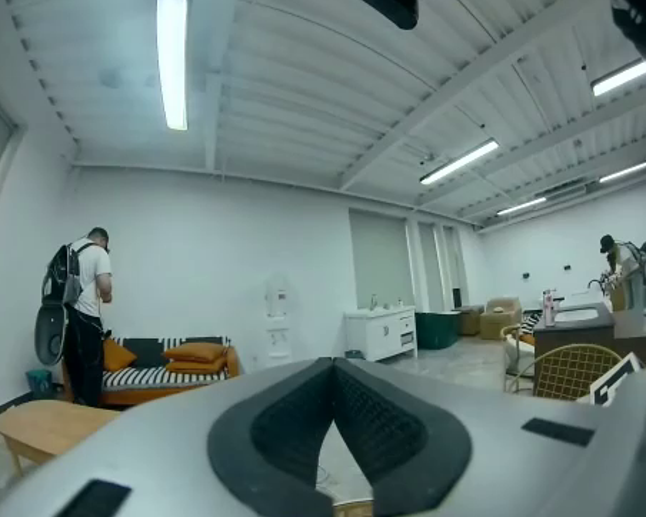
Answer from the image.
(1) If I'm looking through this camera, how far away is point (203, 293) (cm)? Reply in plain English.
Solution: Point (203, 293) has a depth from the camera of 245.1 cm.
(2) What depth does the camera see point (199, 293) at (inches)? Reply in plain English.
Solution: Looking through the camera, point (199, 293) is about 95.7 in away.
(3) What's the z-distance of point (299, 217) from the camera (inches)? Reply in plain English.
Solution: Point (299, 217) is at a depth of 125.2 in.
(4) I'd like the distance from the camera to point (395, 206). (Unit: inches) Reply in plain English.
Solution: Point (395, 206) sits 165.8 in from the camera.
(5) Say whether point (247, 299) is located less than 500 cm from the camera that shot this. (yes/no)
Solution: Yes
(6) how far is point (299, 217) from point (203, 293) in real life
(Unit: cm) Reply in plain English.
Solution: The distance of point (203, 293) from point (299, 217) is about 168.6 cm.
